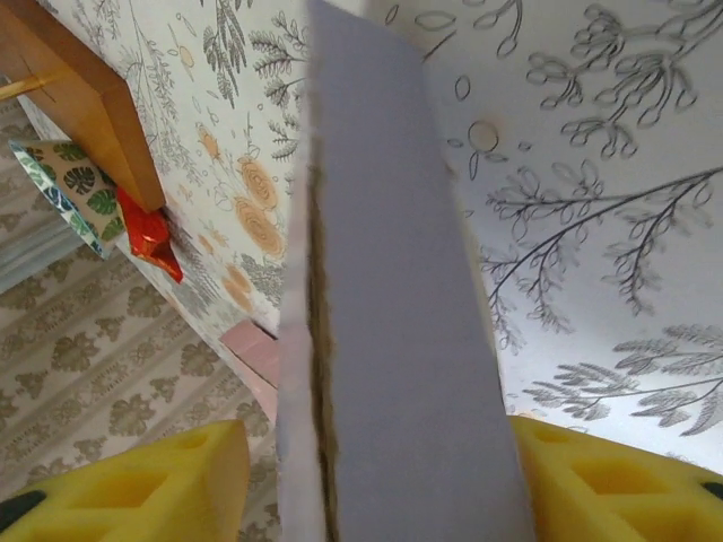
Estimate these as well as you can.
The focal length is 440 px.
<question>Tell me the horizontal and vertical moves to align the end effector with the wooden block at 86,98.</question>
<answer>left: 173 millimetres; up: 54 millimetres</answer>
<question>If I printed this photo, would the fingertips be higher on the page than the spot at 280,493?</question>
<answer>yes</answer>
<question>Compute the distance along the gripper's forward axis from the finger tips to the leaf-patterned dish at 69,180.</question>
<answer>281 millimetres</answer>
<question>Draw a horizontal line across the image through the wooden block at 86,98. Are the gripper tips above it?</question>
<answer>no</answer>
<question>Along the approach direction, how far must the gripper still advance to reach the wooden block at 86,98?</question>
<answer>223 millimetres</answer>
